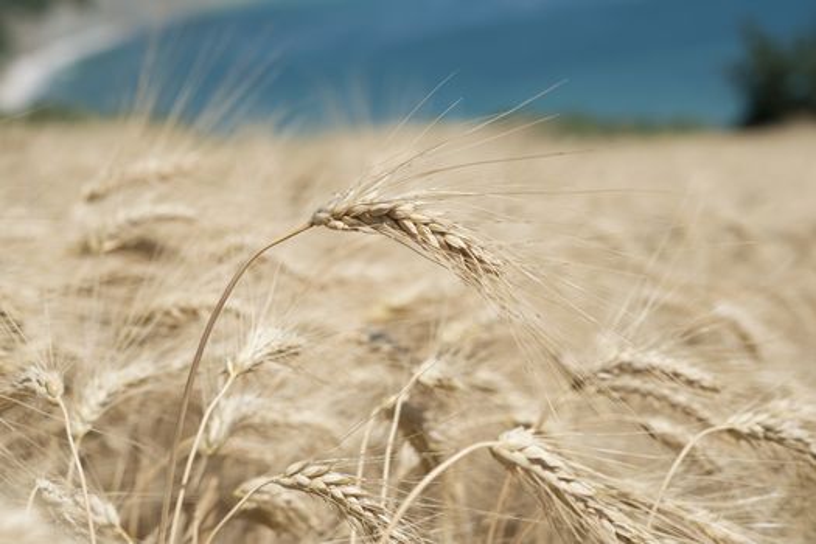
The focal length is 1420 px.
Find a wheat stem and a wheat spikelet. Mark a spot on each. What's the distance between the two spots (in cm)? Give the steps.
Wheat stem: pixel (676, 468), depth: about 71.4 cm
Wheat spikelet: pixel (414, 232), depth: about 61.8 cm
Difference in the image plane: about 17.6 cm
Depth difference = 71.4 - 61.8 = 9.6 cm
Straight-line distance = sqrt(difference in the image plane^2 + depth difference^2) = sqrt(17.6^2 + 9.6^2) = 20.0 cm
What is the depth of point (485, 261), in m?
0.624
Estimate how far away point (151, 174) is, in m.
1.021
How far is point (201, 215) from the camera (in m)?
0.963
